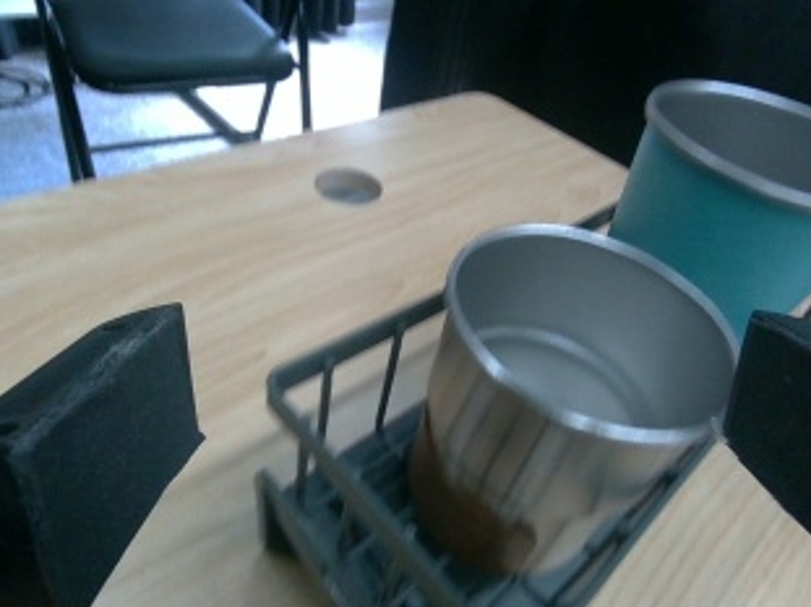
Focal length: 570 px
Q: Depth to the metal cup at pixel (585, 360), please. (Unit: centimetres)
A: Roughly 18.9 centimetres from the viewpoint.
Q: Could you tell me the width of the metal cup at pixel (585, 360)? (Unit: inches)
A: About 2.6 inches across.
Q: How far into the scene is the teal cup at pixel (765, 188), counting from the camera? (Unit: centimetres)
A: Somewhere near 15.1 centimetres.
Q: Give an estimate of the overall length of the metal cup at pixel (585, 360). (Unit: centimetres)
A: About 10.1 centimetres, I think.
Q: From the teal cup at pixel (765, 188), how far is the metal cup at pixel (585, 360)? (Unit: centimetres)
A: Looks like 7.2 centimetres.
